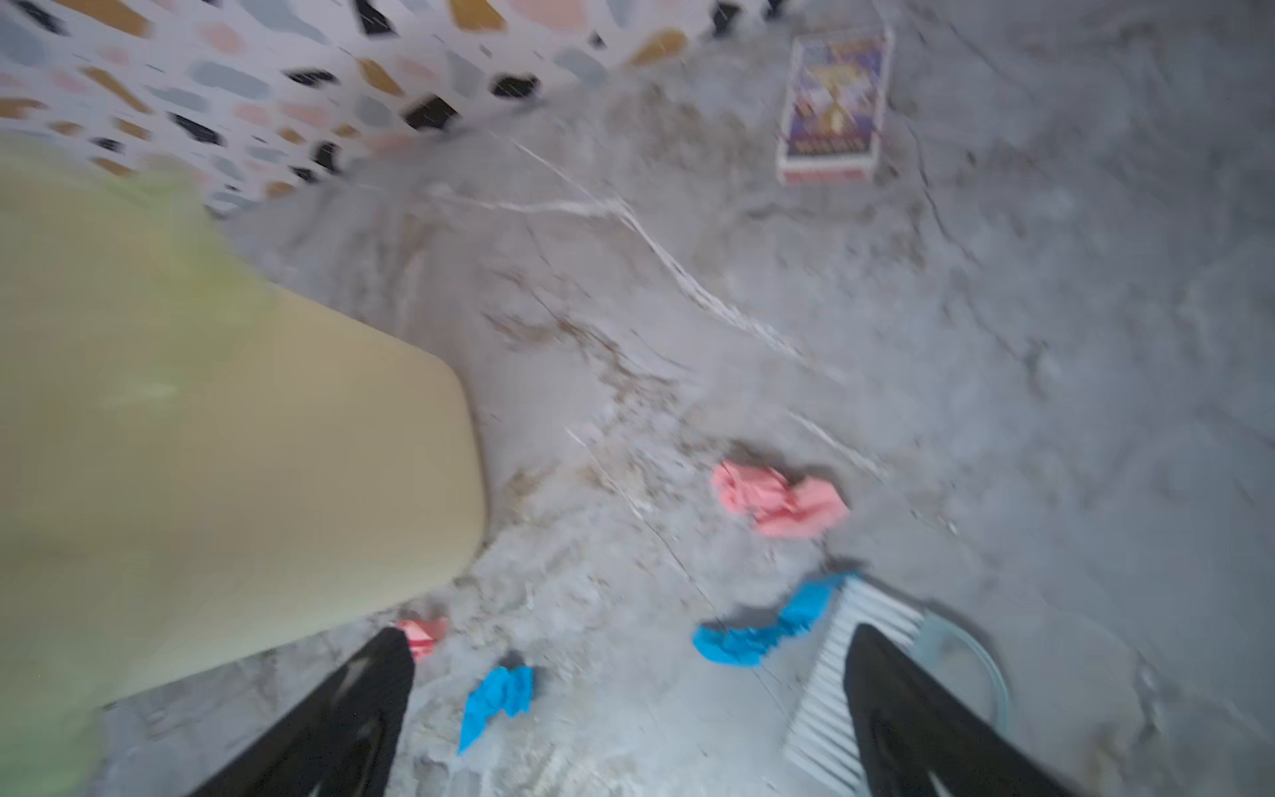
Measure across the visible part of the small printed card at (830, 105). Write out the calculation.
Real size: about 6.0 cm
Edges: (787, 100), (883, 112)
Apparent size = sqrt((883 - 787)^2 + (112 - 100)^2) = 97 px
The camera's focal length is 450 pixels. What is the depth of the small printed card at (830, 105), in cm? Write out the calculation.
Distance from the camera = focal length * real size / apparent size = 450 * 6.0 / 97 = 27.8 cm
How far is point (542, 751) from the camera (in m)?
0.309
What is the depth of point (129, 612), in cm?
14.9
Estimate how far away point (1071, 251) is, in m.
0.250
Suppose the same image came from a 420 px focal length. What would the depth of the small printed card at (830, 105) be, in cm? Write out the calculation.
Distance from the camera = focal length * real size / apparent size = 420 * 6.0 / 97 = 26.0 cm
